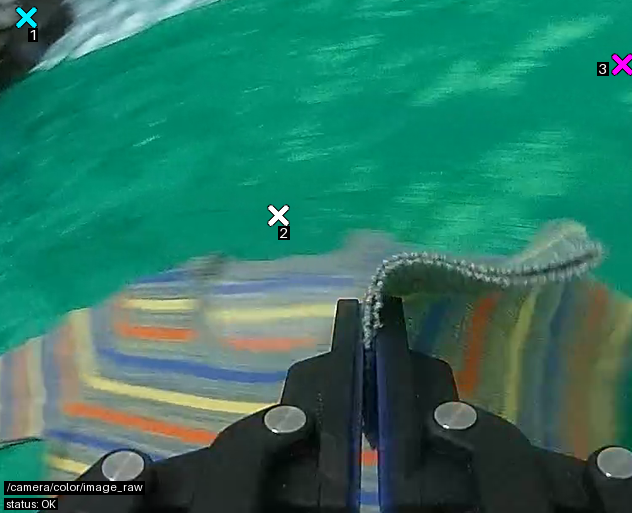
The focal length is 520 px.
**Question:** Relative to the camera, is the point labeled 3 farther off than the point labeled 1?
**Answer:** No.

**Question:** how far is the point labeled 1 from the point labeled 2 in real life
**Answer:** 2151 mm.

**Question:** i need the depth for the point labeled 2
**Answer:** 470 mm.

